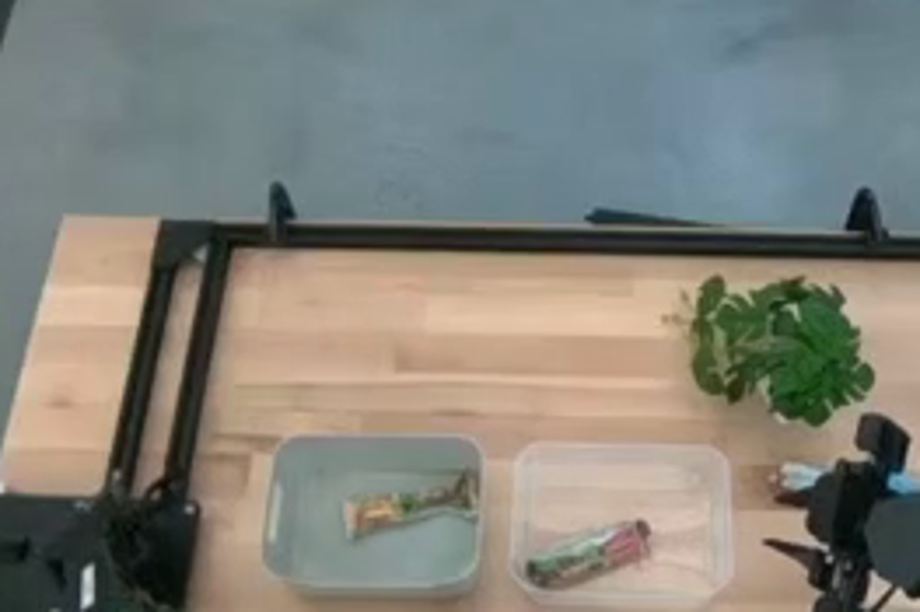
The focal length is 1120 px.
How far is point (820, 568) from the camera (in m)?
0.859
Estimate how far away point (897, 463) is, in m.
0.874
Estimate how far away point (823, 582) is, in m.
0.858
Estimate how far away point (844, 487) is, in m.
0.798
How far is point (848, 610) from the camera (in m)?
0.831
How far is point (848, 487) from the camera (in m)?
0.800
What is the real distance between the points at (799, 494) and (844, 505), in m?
0.114
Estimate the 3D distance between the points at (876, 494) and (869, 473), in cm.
6.0
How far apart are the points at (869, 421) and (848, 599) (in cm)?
14.0
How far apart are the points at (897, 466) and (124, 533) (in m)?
0.624
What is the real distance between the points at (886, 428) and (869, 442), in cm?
1.8
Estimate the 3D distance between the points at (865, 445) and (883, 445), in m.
0.013
